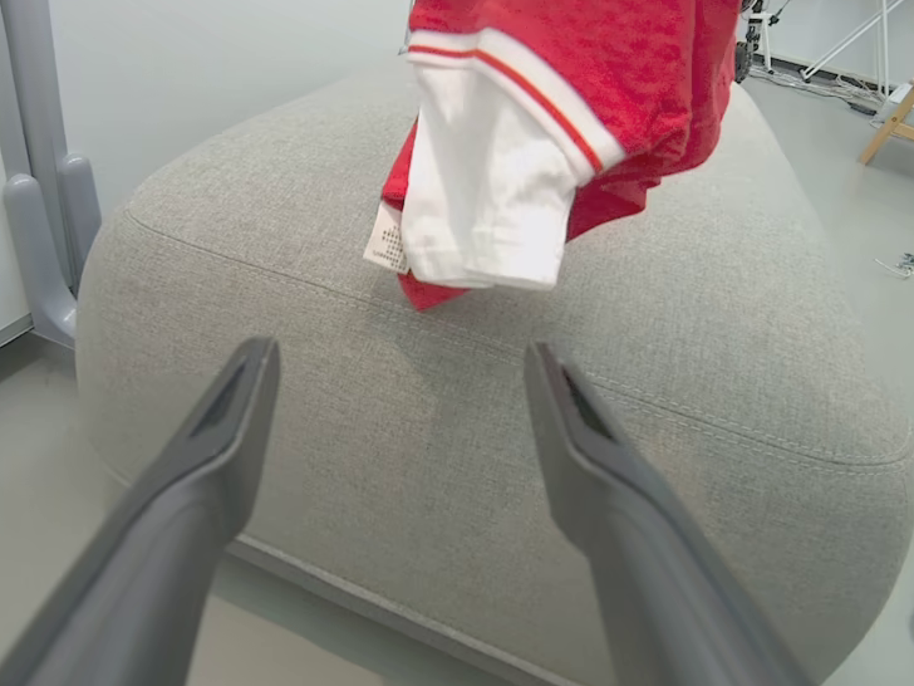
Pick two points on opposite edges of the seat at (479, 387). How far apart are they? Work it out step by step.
True size ≈ 52.6 cm
Edges: (76, 360), (905, 417)
Size in pixels = √((905 − 76)² + (417 − 360)²) = 831 px
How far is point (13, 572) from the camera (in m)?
0.515
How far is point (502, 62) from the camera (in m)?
0.229
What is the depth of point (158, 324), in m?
0.387
